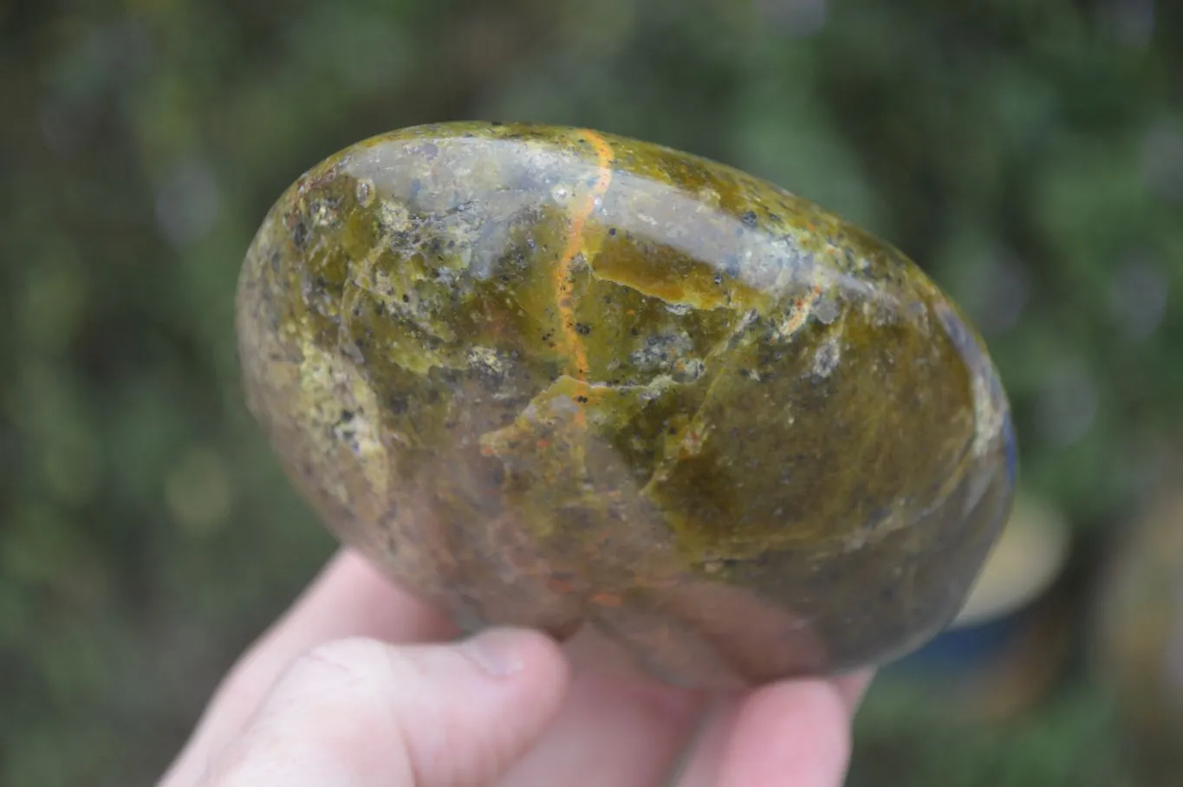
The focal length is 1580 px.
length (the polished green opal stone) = 10 centimetres
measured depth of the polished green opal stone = 19 centimetres
